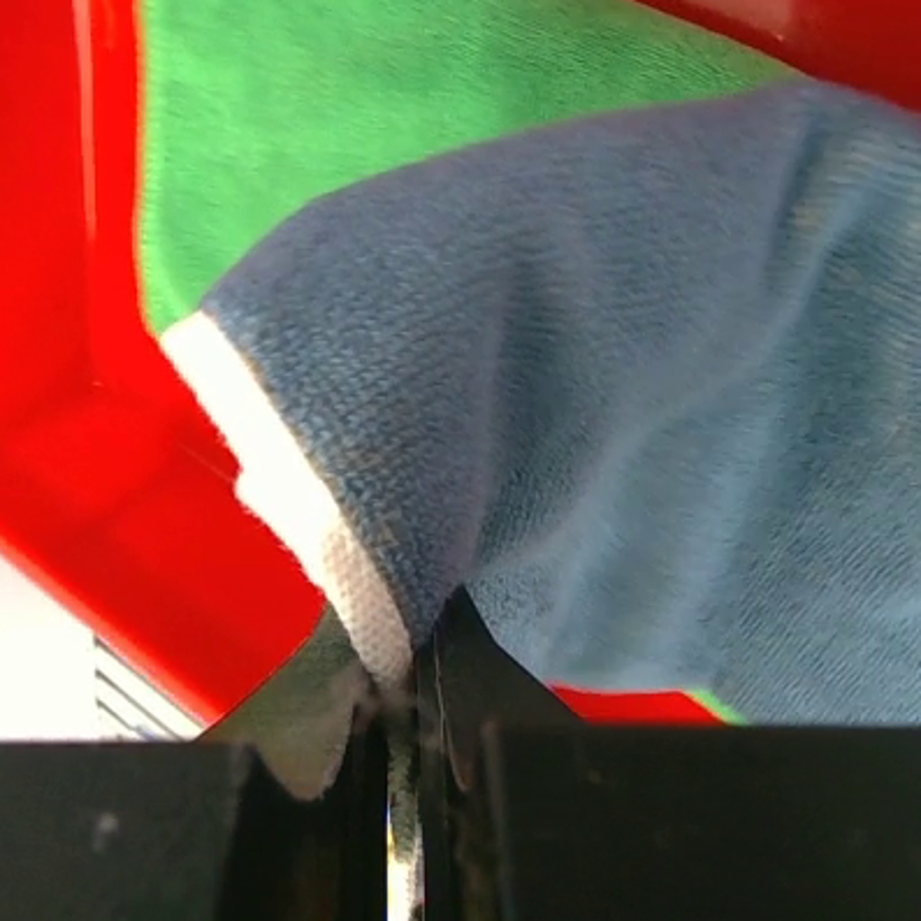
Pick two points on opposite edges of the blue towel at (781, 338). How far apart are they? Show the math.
True size ≈ 12.5 cm
Edges: (652, 688), (870, 98)
Size in pixels = sqrt((870 - 652)^2 + (688 - 98)^2) = 629 px
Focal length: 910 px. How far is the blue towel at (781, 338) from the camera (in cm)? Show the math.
Depth = focal length * true size / size in pixels = 910 * 12.5 / 629 = 18.1 cm
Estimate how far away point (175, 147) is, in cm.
25.5
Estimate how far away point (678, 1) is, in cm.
18.1
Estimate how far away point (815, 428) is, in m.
0.17
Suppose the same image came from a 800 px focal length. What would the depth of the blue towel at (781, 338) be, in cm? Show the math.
Depth = focal length * true size / size in pixels = 800 * 12.5 / 629 = 15.9 cm
